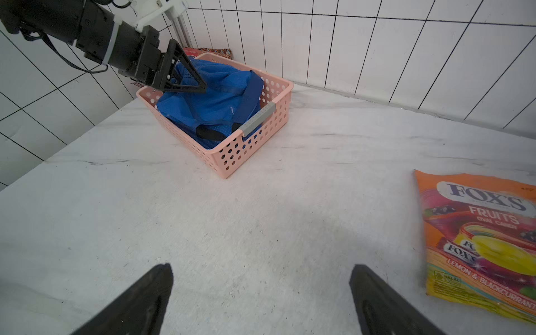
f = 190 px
The basket at [225, 160] — depth?
(1) 0.456 m
(2) 0.312 m
(3) 0.666 m

2

Sideways move to line up with the basket at [225, 160], please.
(1) 0.060 m to the right
(2) 0.060 m to the left

2

